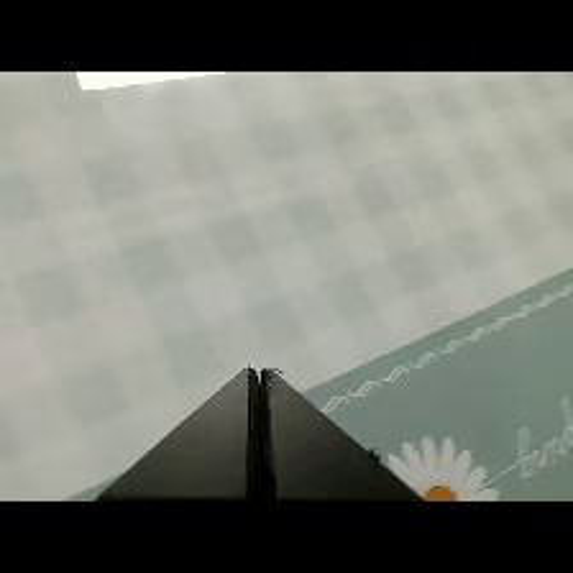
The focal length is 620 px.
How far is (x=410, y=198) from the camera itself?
0.592 meters

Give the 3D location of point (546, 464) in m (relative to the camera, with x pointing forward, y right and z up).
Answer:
(0.547, 0.249, -0.150)

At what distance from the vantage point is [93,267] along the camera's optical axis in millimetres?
454

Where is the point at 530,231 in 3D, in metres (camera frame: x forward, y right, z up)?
(0.638, 0.274, 0.068)

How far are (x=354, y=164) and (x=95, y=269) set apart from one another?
0.872 feet

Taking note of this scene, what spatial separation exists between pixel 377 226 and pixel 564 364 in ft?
0.752

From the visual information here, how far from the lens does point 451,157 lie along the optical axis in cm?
62.9

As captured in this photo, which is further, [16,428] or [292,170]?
[292,170]

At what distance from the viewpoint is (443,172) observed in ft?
2.029

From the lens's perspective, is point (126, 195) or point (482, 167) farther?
point (482, 167)

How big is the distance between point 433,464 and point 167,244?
0.281 m

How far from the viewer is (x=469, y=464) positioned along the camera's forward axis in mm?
518

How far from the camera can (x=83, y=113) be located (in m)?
0.490

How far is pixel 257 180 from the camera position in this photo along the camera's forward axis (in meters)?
0.533

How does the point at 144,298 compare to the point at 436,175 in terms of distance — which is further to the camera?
the point at 436,175

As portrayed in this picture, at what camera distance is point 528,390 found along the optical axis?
568 mm

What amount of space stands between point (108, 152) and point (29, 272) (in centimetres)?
11.9

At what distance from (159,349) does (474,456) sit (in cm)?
28.2

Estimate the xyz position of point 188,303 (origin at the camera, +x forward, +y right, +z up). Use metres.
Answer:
(0.473, -0.061, -0.005)

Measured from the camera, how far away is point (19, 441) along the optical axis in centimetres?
40.0
